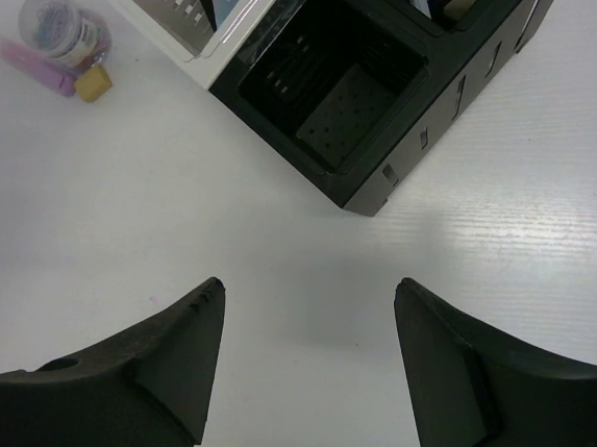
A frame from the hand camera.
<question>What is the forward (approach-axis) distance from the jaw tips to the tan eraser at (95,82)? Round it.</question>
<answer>29 centimetres in the pointing direction.</answer>
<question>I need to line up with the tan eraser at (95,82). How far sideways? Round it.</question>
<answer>I'd say 21 centimetres to the left.</answer>
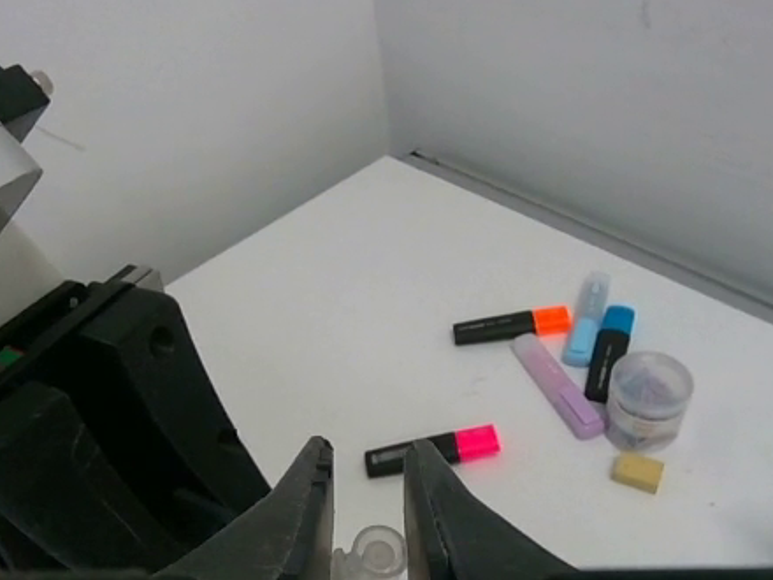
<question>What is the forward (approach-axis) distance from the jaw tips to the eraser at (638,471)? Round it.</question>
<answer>19 centimetres in the pointing direction.</answer>
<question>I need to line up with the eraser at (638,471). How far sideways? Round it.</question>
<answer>I'd say 19 centimetres to the right.</answer>
